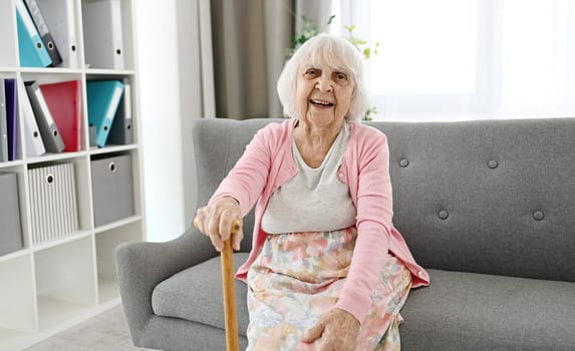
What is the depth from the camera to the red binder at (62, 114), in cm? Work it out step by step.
Opposite edges: (59, 81), (69, 152)
Actual size parallel to the image plane ≈ 29.7 cm
Size in the image = sqrt((69 - 59)^2 + (152 - 81)^2) = 72 px
Focal length ≈ 630 px
Distance = focal length * actual size / size in the image = 630 * 29.7 / 72 = 259.9 cm
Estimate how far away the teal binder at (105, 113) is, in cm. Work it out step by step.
Opposite edges: (100, 80), (102, 147)
Actual size parallel to the image plane ≈ 29.7 cm
Size in the image = sqrt((102 - 100)^2 + (147 - 80)^2) = 67 px
Distance = focal length * actual size / size in the image = 630 * 29.7 / 67 = 279.3 cm
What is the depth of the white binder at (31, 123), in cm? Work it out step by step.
Opposite edges: (19, 78), (42, 155)
Actual size parallel to the image plane ≈ 31.1 cm
Size in the image = sqrt((42 - 19)^2 + (155 - 78)^2) = 80 px
Distance = focal length * actual size / size in the image = 630 * 31.1 / 80 = 244.9 cm
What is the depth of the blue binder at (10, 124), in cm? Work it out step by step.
Opposite edges: (10, 78), (14, 160)
Actual size parallel to the image plane ≈ 30.2 cm
Size in the image = sqrt((14 - 10)^2 + (160 - 78)^2) = 82 px
Distance = focal length * actual size / size in the image = 630 * 30.2 / 82 = 232.0 cm
